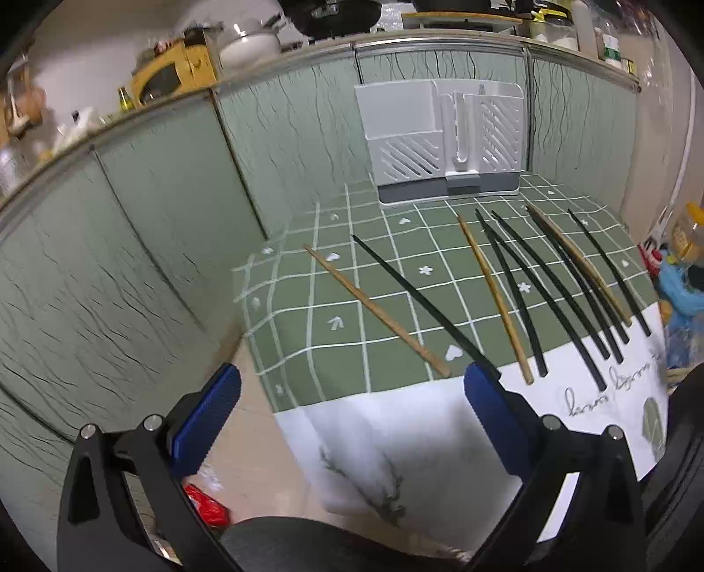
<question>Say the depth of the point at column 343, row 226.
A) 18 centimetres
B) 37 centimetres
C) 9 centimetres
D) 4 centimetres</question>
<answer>B) 37 centimetres</answer>
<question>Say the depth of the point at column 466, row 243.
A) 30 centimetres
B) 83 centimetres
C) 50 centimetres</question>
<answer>A) 30 centimetres</answer>
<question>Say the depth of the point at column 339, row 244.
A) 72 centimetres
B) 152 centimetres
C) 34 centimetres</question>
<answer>C) 34 centimetres</answer>
